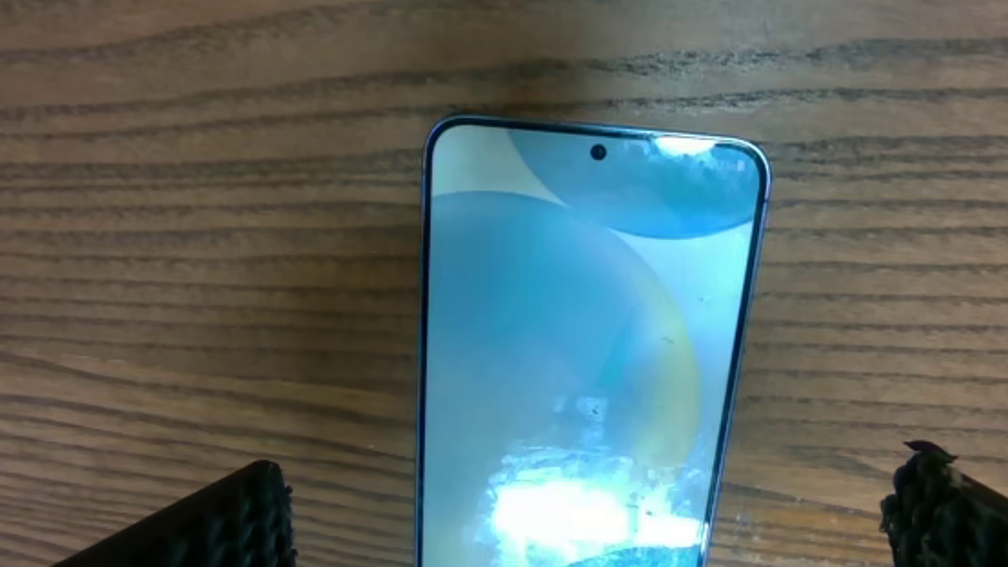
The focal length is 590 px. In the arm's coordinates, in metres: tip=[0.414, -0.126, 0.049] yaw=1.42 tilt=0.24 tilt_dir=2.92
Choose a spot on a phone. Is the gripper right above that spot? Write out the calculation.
Phone: at (594, 222)
Spot straight below the gripper: (566, 382)
Offset right in the image ~ 0.006 m
Offset up in the image ~ 0.038 m
Image right, in the arm's axes = (cos(yaw), sin(yaw)) = (cos(1.42), sin(1.42)) = (0.150, 0.989)
Image up, in the arm's axes = (-sin(yaw), cos(yaw)) = (-0.989, 0.150)
Move = offset right * image right + offset up * image up = 0.006 * (0.150, 0.989) + 0.038 * (-0.989, 0.150) = (-0.037, 0.012) m
New position = tip + move = (0.414, -0.126) + (-0.037, 0.012) = (0.377, -0.114) m
Length of the move = sqrt((-0.037)**2 + 0.012**2) = 0.039 m
Lined up (within 0.02 m)? 0.039 >= 0.02, so no
